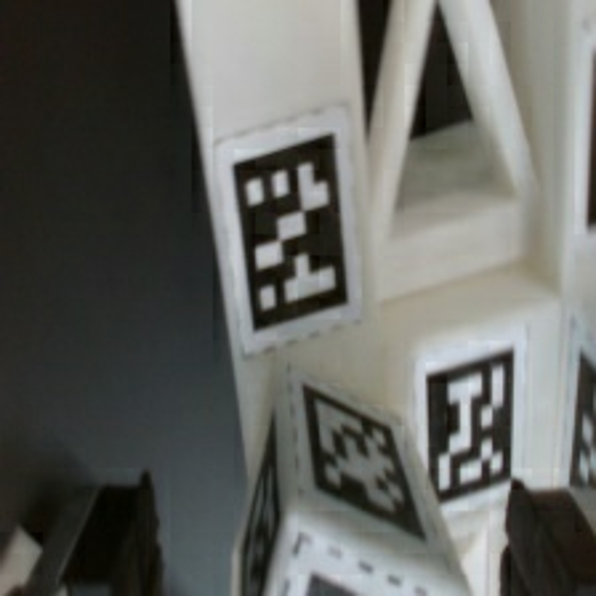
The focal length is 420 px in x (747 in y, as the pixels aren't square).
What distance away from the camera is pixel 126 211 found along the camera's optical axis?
0.175 meters

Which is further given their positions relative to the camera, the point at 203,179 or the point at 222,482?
the point at 222,482

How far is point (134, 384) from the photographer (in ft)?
0.627

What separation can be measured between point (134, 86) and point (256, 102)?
11.1 centimetres

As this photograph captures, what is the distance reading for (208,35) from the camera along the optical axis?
0.071m

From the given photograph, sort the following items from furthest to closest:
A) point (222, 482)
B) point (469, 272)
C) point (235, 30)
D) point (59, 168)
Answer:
1. point (222, 482)
2. point (59, 168)
3. point (469, 272)
4. point (235, 30)

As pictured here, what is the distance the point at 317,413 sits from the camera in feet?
0.252

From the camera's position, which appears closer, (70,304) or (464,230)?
(464,230)

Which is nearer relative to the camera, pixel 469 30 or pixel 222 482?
pixel 469 30

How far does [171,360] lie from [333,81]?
0.138m

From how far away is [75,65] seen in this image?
162mm

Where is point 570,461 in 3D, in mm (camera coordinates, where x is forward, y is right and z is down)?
(90, 57, 20)

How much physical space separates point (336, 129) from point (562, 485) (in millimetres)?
68

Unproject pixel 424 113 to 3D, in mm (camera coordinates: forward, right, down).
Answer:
(177, 51, -43)

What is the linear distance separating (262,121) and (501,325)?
55mm

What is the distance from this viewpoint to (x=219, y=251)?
0.079 meters

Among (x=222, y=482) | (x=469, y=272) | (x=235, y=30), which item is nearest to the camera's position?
(x=235, y=30)

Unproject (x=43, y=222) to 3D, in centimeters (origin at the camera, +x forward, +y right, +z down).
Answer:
(17.2, -10.6, -1.6)

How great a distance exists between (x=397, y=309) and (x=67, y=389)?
160 millimetres

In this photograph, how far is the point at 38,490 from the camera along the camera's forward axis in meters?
0.198

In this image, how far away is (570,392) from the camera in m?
0.088

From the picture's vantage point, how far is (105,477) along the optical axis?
0.655 ft

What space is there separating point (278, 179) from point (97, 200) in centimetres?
12.5
